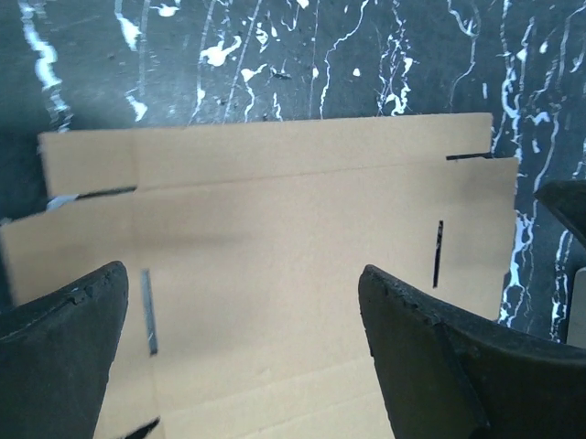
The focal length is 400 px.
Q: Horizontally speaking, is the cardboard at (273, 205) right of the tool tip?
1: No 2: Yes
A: 2
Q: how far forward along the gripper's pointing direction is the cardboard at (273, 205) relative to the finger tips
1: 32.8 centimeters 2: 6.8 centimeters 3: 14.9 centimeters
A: 2
